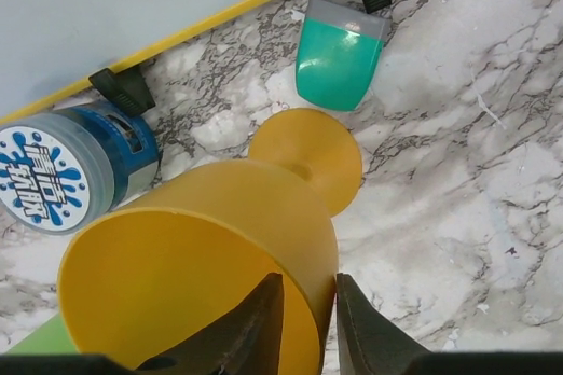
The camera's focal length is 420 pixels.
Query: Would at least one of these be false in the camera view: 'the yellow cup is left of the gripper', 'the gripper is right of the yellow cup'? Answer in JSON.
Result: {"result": "no"}
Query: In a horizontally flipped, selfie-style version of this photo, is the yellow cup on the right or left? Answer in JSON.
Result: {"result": "right"}
